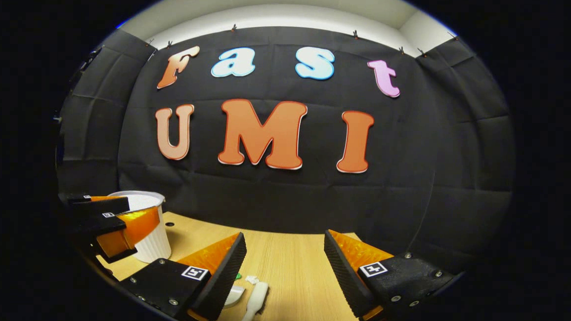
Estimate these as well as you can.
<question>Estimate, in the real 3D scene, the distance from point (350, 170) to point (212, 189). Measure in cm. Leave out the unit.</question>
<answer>69</answer>
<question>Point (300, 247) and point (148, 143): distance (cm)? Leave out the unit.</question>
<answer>113</answer>
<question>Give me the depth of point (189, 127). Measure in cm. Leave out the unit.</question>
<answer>70</answer>
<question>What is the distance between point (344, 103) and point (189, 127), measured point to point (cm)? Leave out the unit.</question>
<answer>79</answer>
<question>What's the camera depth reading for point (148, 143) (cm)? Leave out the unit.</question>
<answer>73</answer>
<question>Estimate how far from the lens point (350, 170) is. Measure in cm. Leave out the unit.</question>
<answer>70</answer>
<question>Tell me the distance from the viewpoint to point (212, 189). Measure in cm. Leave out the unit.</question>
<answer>74</answer>
